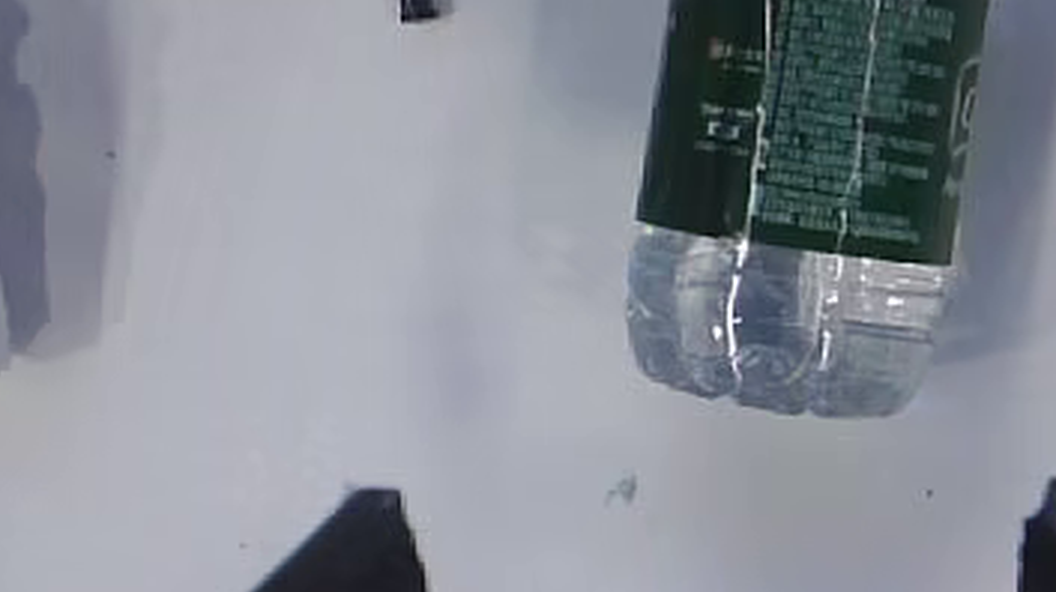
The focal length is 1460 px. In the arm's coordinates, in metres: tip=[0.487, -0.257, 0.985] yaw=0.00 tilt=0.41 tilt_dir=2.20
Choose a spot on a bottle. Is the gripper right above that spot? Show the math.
Bottle: at (809, 153)
Spot straight below the gripper: (894, 287)
Error right in the picture ~ -0.015 m
Error up in the picture ~ 0.024 m
Picture right, in the arm's axes = (cos(yaw), sin(yaw)) = (cos(0.00), sin(0.00)) = (1.000, 0.000)
Picture up, in the arm's axes = (-sin(yaw), cos(yaw)) = (0.000, 1.000)
Move = error right * picture right + error up * picture up = -0.015 * (1.000, 0.000) + 0.024 * (0.000, 1.000) = (-0.015, 0.024) m
New position = tip + move = (0.487, -0.257) + (-0.015, 0.024) = (0.472, -0.233) m
Distance to move = sqrt((-0.015)**2 + 0.024**2) = 0.028 m
Lined up (within 0.02 m)? 0.028 >= 0.02, so no
